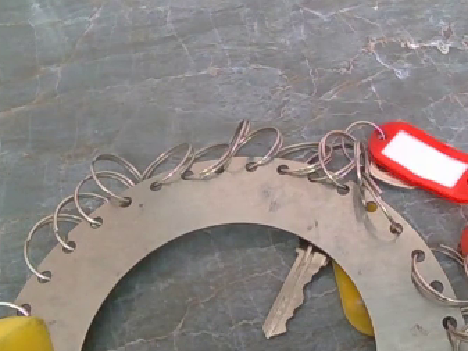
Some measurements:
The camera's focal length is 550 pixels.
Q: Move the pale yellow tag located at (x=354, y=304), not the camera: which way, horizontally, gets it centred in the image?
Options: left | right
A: left
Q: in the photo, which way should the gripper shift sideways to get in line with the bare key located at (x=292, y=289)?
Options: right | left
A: left
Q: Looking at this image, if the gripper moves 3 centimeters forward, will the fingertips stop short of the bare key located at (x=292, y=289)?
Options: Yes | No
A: Yes
